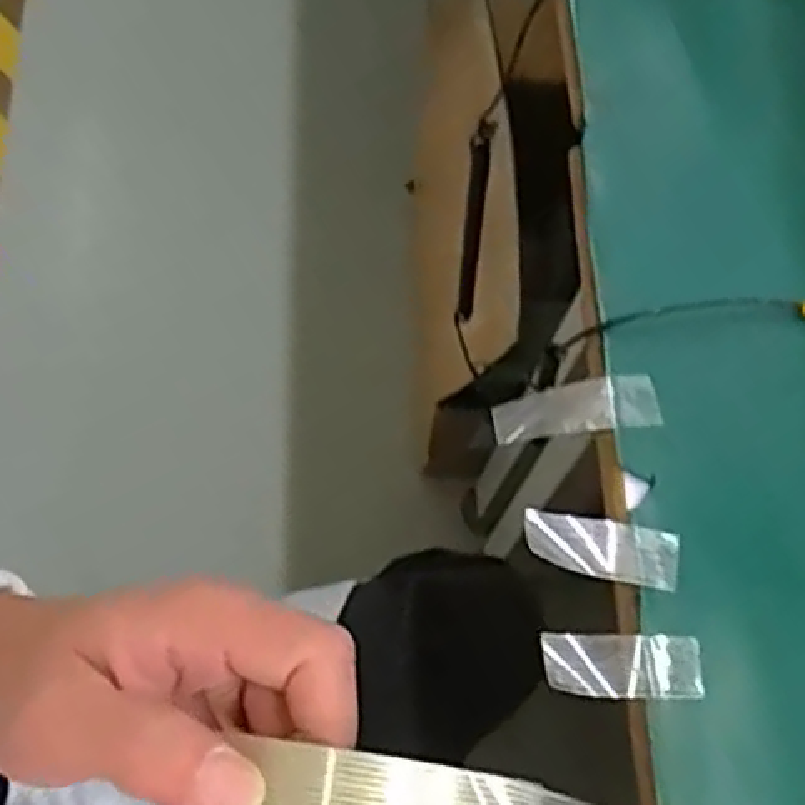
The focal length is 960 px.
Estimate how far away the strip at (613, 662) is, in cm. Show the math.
Edges: (543, 664), (701, 667)
Real span ≈ 5.3 cm
Span in the image = √((701 − 543)² + (667 − 664)²) = 158 px
Depth = focal length × real span ÷ span in the image = 960 × 5.3 ÷ 158 = 32.2 cm
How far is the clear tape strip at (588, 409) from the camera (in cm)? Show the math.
Edges: (492, 419), (657, 397)
Real span ≈ 6.4 cm
Span in the image = √((657 − 492)² + (419 − 397)²) = 166 px
Depth = focal length × real span ÷ span in the image = 960 × 6.4 ÷ 166 = 37.0 cm
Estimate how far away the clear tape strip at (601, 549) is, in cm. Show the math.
Edges: (524, 533), (678, 564)
Real span ≈ 5.5 cm
Span in the image = √((678 − 524)² + (564 − 533)²) = 157 px
Depth = focal length × real span ÷ span in the image = 960 × 5.5 ÷ 157 = 33.6 cm
